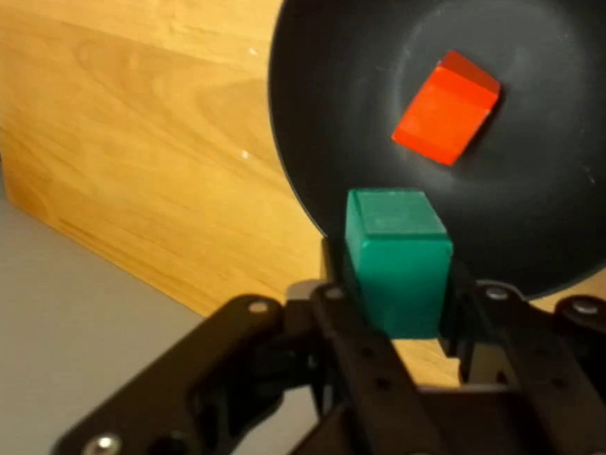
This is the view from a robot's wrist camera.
Question: Would the orange block at [445, 114] make it through a 3 cm-wide passage? Return a boolean.
Answer: false

Question: What's the depth to the green block at [406, 282]?
Answer: around 14.0 cm

Question: Distance between the green block at [406, 282] and the orange block at [445, 114] please
Answer: around 13.0 cm

Question: Need depth of the orange block at [445, 114] from the camera.
Answer: around 24.2 cm

